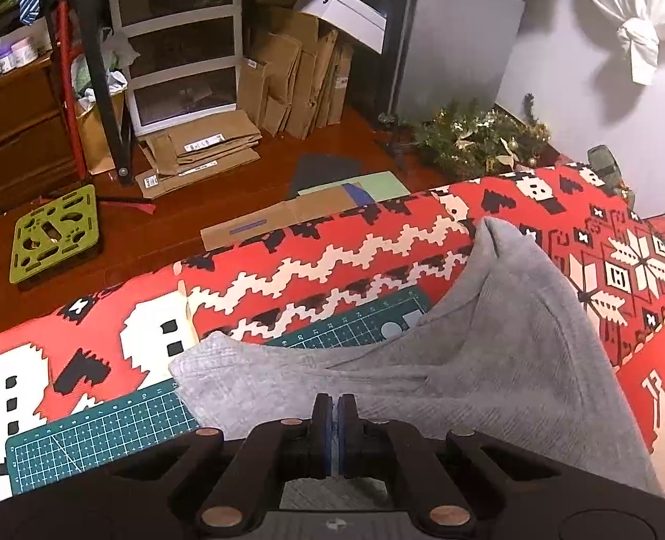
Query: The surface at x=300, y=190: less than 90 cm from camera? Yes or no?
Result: No.
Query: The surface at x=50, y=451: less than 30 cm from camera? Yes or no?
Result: Yes.
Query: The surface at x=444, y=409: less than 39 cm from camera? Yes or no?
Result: Yes.
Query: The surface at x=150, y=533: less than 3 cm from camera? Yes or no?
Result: No.
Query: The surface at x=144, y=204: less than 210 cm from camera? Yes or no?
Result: Yes.
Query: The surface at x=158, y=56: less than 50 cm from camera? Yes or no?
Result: No.
